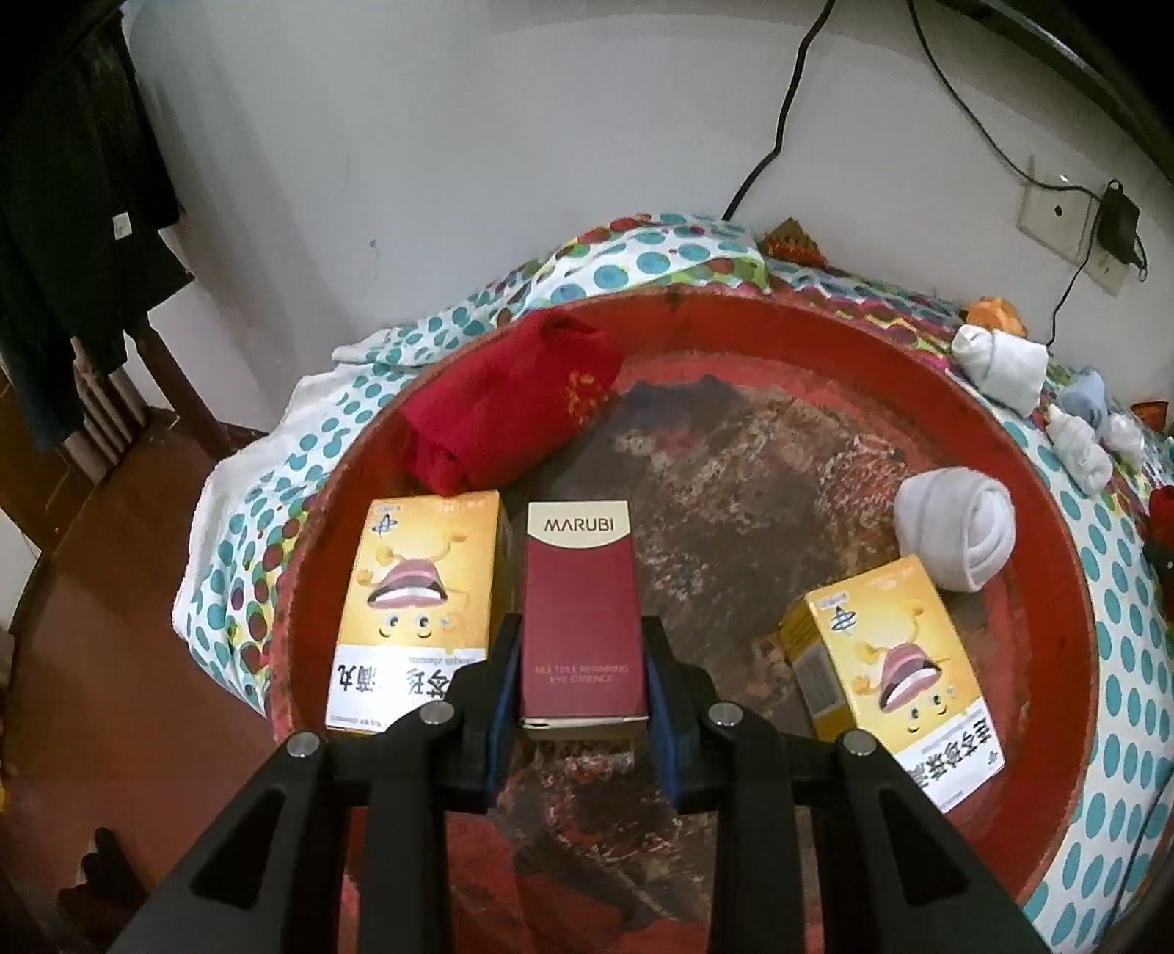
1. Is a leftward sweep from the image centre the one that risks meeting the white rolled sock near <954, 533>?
no
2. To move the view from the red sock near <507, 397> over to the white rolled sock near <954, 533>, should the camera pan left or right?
right
